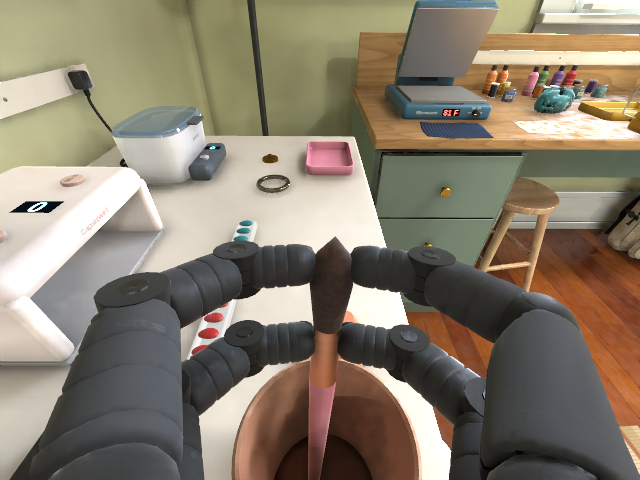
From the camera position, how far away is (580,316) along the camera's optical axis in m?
1.214

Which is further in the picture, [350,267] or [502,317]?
[350,267]

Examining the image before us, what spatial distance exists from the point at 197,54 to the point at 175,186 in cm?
98.0

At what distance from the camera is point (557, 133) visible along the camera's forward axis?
2.504 feet

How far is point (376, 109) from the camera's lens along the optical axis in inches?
37.07

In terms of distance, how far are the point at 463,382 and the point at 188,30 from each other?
1419 mm

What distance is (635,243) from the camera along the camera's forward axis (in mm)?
1447

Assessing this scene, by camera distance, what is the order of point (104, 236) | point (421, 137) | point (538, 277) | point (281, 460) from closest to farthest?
1. point (281, 460)
2. point (104, 236)
3. point (421, 137)
4. point (538, 277)

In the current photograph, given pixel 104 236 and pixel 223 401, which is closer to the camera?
pixel 223 401

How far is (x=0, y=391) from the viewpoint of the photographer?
23.1 centimetres

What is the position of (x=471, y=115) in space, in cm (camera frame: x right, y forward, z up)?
(44.3, 84.0, 36.4)

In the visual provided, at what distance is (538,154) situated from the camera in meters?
1.381

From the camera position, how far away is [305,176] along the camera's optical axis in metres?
0.535

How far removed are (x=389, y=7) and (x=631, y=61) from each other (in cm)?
96.9

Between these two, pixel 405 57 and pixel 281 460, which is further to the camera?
pixel 405 57

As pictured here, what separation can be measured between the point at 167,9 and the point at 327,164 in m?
0.876

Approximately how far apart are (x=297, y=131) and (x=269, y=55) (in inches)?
12.72

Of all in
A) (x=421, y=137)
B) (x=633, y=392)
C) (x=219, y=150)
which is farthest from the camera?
(x=633, y=392)

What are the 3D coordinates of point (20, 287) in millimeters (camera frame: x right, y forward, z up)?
(-215, 207, -34)

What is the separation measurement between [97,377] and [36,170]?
0.408 meters

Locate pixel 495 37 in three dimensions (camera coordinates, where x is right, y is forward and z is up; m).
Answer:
(0.657, 1.076, 0.758)

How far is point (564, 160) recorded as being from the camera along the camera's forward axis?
4.596ft

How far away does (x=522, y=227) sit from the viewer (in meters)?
1.692
